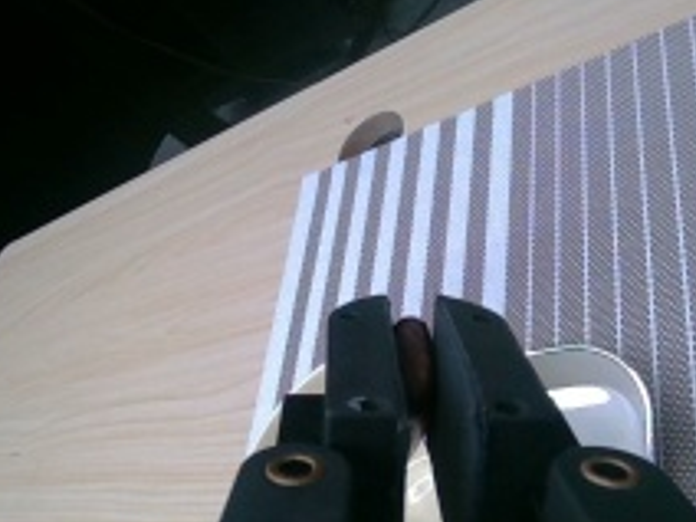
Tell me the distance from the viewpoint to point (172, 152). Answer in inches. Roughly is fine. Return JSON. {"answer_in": 75}
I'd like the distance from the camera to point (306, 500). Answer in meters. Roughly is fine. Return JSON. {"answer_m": 0.06}
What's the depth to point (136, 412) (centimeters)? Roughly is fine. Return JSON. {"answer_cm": 47}
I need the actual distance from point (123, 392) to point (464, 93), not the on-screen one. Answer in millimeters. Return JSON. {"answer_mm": 300}
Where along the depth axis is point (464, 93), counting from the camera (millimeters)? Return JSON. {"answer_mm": 410}
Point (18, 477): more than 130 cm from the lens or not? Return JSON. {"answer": false}
